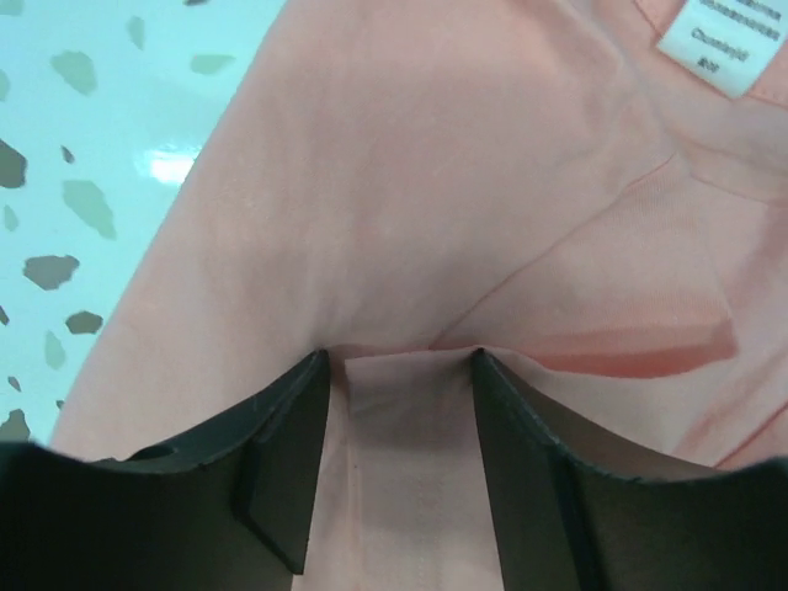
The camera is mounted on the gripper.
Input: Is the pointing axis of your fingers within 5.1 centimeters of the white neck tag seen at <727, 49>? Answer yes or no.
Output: No.
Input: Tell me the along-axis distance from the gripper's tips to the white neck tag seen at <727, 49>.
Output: It's 48 millimeters.
